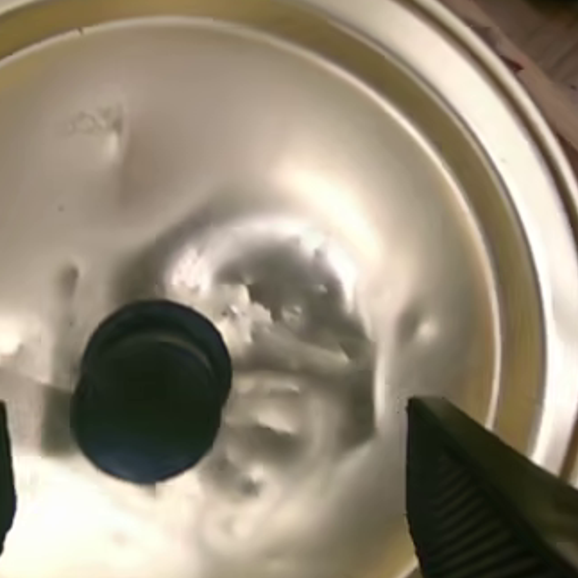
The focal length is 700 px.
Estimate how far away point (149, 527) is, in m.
0.136
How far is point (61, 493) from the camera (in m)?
0.134
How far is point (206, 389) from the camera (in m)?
0.109
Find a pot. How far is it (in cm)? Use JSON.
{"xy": [212, 113], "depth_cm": 13.3}
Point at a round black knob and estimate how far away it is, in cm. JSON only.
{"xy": [153, 389], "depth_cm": 10.6}
